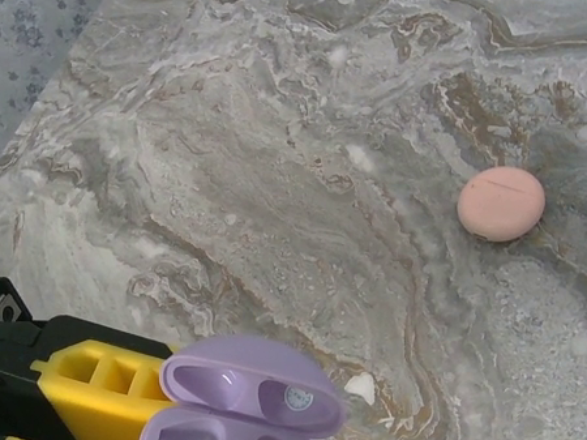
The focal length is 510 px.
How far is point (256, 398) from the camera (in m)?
0.127
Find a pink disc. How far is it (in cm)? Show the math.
Pixel: (501, 204)
Opposite edges: (501, 167), (501, 240)
Apparent span = 240 - 167 = 73 px
Physical span: about 4.8 cm
Depth = focal length * physical span / apparent span = 510 * 4.8 / 73 = 33.5 cm
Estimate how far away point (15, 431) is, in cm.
16.1
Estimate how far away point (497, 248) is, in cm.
32.7
